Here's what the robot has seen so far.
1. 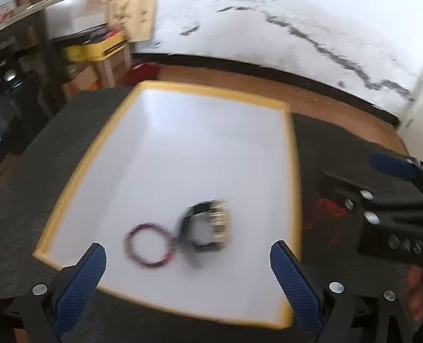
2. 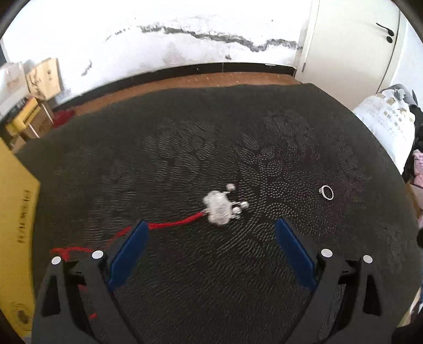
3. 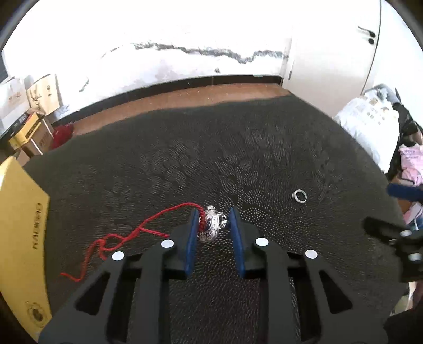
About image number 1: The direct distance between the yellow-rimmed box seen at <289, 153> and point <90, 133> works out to 0.376 m.
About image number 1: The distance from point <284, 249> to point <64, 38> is 1.276 m.
